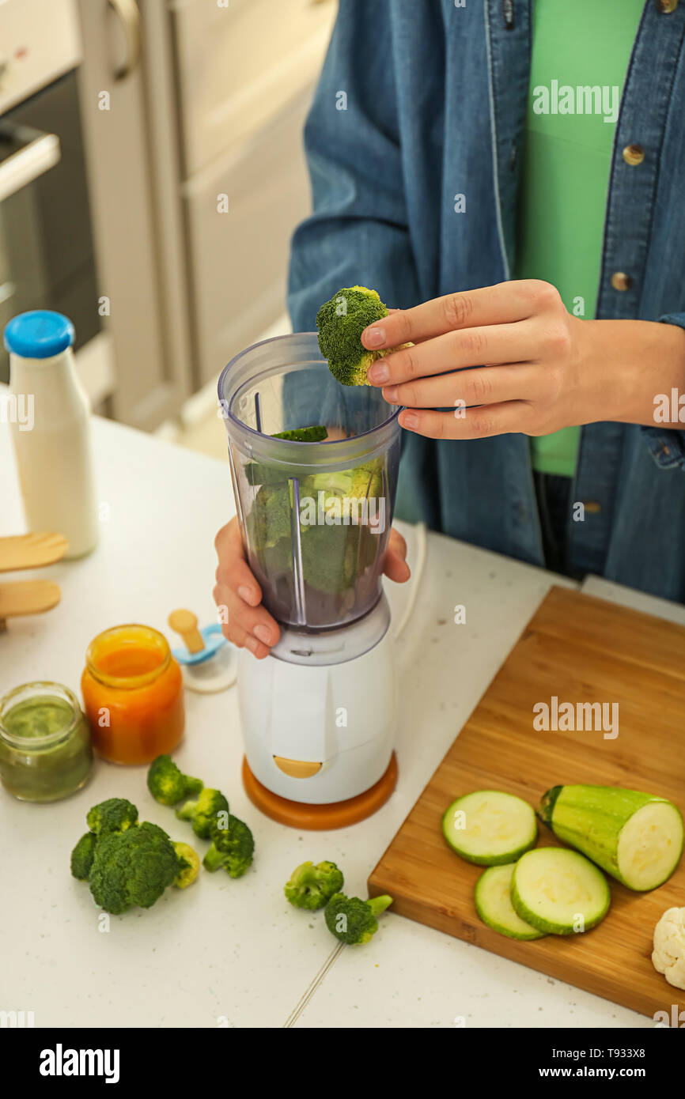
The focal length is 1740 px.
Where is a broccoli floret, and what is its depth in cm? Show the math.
Pixel: (349, 333)
Edge pixels: (347, 385), (352, 286)
Apparent size = √((352 - 347)² + (385 - 286)²) = 99 px
True size ≈ 6.0 cm
Distance from the camera = focal length × true size / apparent size = 1740 × 6.0 / 99 = 105.5 cm
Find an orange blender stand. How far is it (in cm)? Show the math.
Pixel: (320, 811)
Edge pixels: (254, 805), (387, 799)
Apparent size = √((387 - 254)² + (805 - 799)²) = 133 px
True size ≈ 9.2 cm
Distance from the camera = focal length × true size / apparent size = 1740 × 9.2 / 133 = 120.4 cm
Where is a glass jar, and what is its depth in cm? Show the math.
Pixel: (133, 695)
Edge pixels: (124, 625), (141, 763)
Apparent size = √((141 - 124)² + (763 - 625)²) = 139 px
True size ≈ 9.7 cm
Distance from the camera = focal length × true size / apparent size = 1740 × 9.7 / 139 = 121.4 cm
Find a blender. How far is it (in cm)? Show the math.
Pixel: (316, 583)
Edge pixels: (298, 333), (329, 825)
Apparent size = √((329 - 298)² + (825 - 333)²) = 493 px
True size ≈ 32.2 cm
Distance from the camera = focal length × true size / apparent size = 1740 × 32.2 / 493 = 113.6 cm
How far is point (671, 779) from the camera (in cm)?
121.1
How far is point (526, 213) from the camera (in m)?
1.36
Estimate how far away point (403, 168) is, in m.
1.39
